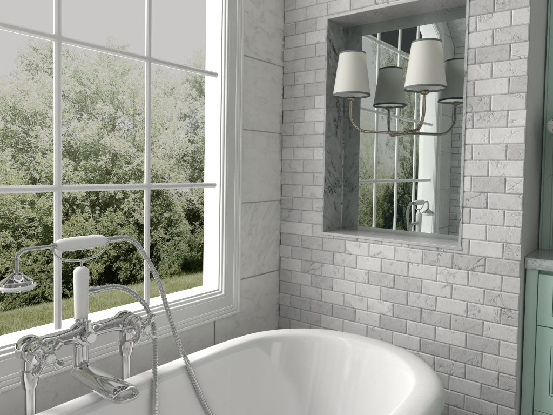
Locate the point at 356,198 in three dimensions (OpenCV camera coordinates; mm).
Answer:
(429, 57, 2560)

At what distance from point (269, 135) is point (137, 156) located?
5846 millimetres

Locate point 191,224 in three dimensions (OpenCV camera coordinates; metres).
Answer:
(-1.59, 0.69, 8.93)

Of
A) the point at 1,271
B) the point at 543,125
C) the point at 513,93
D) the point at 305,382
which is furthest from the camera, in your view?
the point at 1,271

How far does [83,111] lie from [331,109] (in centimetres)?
568

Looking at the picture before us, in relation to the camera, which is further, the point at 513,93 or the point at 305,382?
the point at 305,382

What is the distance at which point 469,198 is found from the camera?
2028mm

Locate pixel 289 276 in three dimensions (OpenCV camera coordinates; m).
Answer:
(0.07, 0.49, 2.62)

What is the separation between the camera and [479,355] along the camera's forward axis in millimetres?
2015

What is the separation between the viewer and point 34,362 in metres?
1.38

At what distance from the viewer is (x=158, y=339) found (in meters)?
2.00

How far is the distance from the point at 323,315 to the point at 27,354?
148 centimetres

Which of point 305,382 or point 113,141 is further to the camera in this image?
point 113,141

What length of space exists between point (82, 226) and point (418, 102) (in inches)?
242

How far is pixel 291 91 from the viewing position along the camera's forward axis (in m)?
2.58

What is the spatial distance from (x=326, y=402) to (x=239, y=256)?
30.7 inches

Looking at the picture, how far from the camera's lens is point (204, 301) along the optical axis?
2207 millimetres

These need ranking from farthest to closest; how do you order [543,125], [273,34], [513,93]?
1. [273,34]
2. [543,125]
3. [513,93]

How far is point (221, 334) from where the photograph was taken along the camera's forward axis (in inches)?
91.0

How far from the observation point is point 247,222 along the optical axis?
2430mm

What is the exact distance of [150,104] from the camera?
1.97m

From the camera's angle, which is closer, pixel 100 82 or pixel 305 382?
pixel 305 382

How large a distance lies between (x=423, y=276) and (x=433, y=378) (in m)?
0.55
